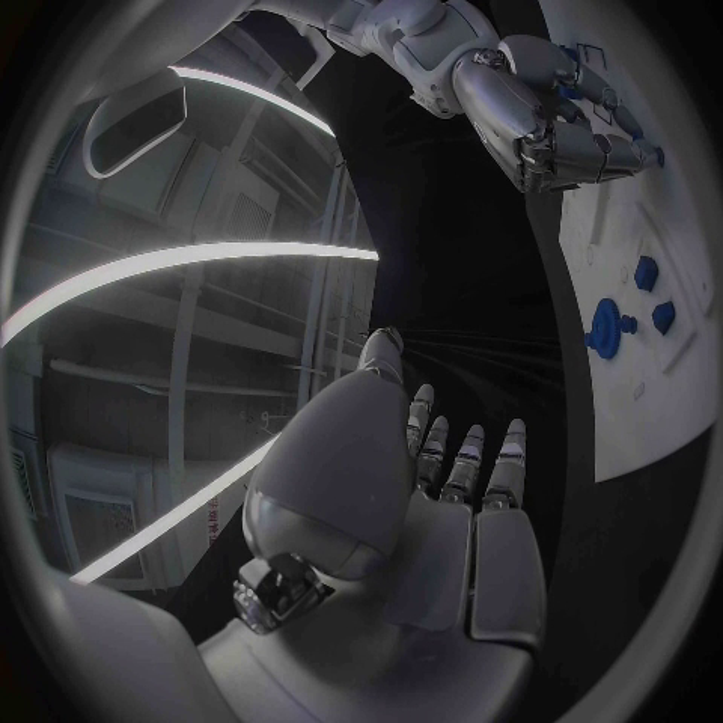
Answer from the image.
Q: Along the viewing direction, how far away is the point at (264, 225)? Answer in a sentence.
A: Along the camera's viewing axis, the point at (264, 225) is 2.12 m out.
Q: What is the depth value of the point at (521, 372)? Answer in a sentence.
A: The range from the camera to the point at (521, 372) is 0.85 m.
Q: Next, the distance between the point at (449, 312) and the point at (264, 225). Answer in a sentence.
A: Measured in 3D, the distance from the point at (449, 312) to the point at (264, 225) is 2.22 m.
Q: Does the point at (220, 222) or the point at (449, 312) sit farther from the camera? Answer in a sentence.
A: Checking the point at (220, 222) against the point at (449, 312), the farther from the camera turns out to be the point at (220, 222).
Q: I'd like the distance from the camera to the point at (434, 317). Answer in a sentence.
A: The estimated depth of the point at (434, 317) from the camera is 1.40 m.
